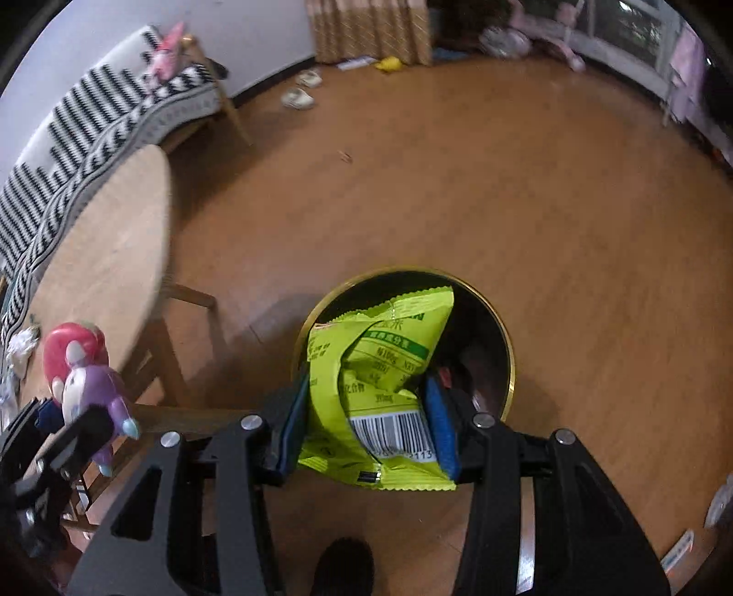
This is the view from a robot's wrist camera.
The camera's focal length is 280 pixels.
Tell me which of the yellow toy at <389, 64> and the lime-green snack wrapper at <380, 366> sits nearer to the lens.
The lime-green snack wrapper
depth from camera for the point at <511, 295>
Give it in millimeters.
553 millimeters
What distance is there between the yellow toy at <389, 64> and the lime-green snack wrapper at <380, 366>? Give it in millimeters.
1715 millimeters
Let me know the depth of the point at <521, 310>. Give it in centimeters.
53.5 centimeters
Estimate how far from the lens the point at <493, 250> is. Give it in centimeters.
60.7 centimeters
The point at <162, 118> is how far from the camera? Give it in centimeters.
63.5 centimeters
